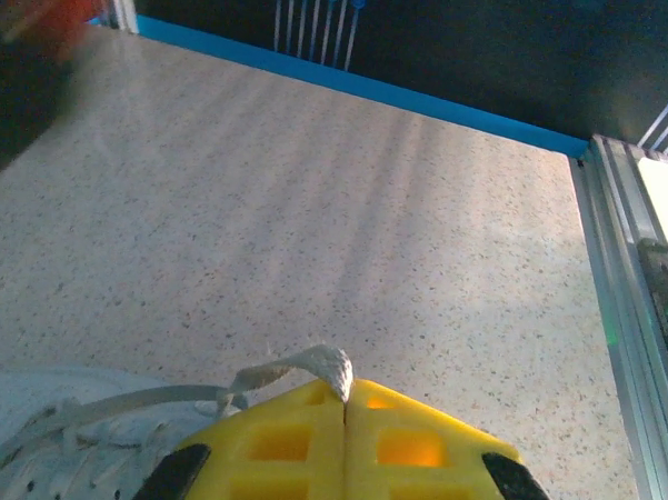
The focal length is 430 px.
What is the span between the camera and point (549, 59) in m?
0.552

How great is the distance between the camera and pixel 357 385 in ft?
0.281

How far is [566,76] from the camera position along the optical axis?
55.9cm

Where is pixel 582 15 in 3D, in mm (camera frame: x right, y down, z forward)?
(300, -283, 509)

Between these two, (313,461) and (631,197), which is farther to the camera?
(631,197)

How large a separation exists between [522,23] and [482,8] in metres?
0.054

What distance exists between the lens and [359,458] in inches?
2.43

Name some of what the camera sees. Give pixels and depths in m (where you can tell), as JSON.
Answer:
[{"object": "shoe", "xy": [62, 448], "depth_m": 0.179}, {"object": "white lace", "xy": [334, 363]}]

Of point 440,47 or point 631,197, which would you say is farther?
point 440,47

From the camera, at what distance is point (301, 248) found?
1.234 ft

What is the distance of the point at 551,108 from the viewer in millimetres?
591

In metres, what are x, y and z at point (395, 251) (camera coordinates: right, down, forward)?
(0.055, 0.002, 0.389)

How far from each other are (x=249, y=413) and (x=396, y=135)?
48.8cm

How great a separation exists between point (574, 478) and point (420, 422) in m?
0.274

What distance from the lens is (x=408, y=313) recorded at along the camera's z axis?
0.345 metres

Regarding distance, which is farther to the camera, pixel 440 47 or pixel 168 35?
pixel 168 35

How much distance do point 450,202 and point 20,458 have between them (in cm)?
39.3

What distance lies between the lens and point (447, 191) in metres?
0.462
